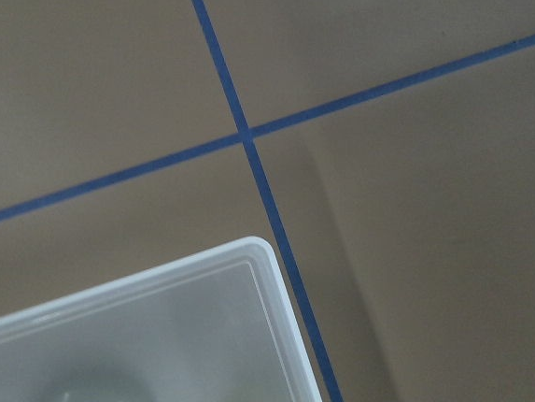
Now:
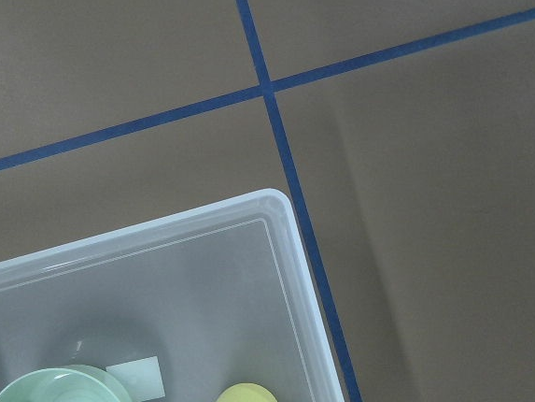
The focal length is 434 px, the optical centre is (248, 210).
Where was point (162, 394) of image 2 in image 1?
out of view
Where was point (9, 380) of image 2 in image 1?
out of view
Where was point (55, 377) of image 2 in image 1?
out of view
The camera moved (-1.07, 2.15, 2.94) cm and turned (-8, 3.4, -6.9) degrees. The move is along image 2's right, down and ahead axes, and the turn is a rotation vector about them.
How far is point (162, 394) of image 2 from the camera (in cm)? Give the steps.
Same point in image 1: out of view, so can't triangulate
Depth by eye: about 36.9 cm
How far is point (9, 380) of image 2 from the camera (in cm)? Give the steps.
Same point in image 1: out of view, so can't triangulate
Depth by eye: about 37.2 cm
